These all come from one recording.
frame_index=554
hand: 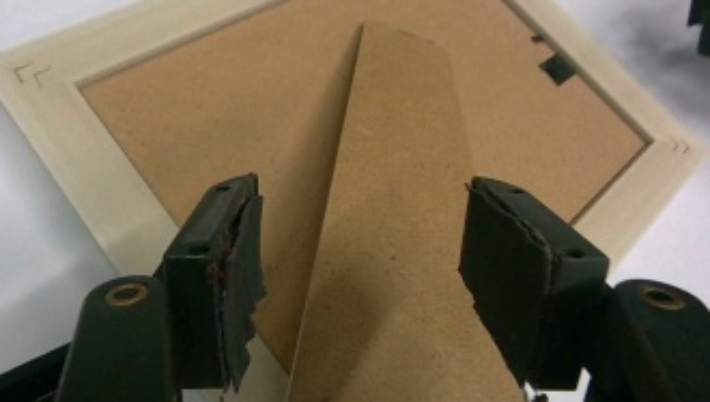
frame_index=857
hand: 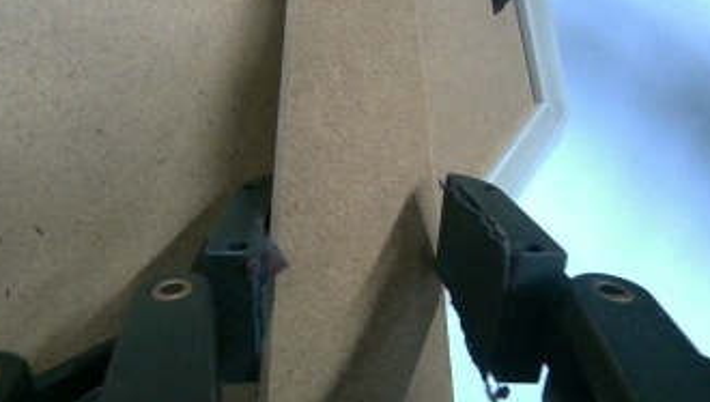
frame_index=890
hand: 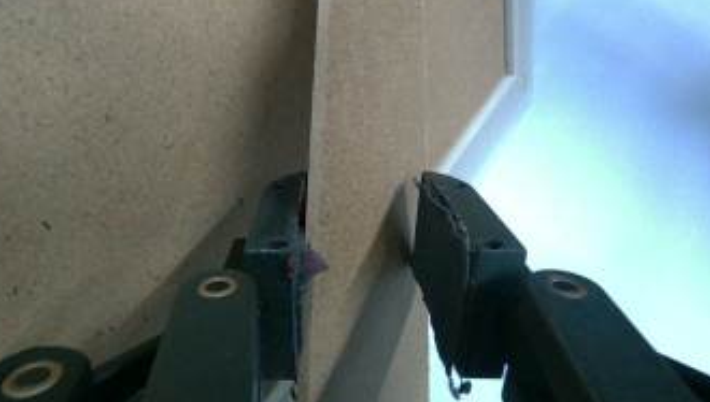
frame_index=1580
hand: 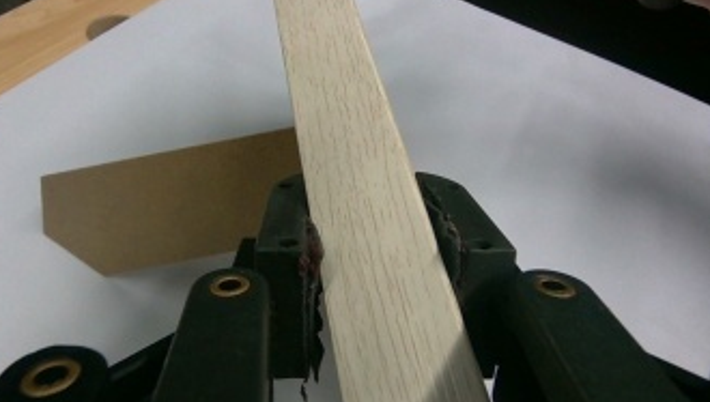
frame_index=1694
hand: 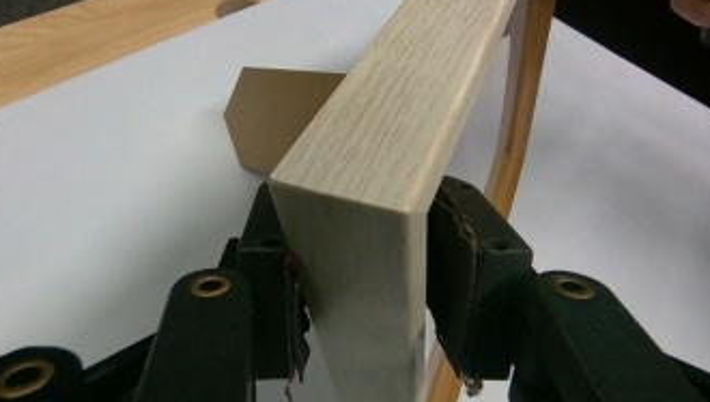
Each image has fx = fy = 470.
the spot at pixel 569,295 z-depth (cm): 7
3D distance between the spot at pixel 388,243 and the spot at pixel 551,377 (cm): 3
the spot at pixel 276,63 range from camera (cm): 35
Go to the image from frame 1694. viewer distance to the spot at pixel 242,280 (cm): 7
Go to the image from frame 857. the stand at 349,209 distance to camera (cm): 9
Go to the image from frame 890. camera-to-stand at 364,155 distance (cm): 10
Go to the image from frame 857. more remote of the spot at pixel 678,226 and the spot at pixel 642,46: spot at pixel 642,46
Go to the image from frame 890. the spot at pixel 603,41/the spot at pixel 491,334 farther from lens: spot at pixel 603,41
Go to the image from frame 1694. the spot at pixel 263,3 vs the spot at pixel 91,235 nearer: spot at pixel 91,235
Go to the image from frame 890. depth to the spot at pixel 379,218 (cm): 10
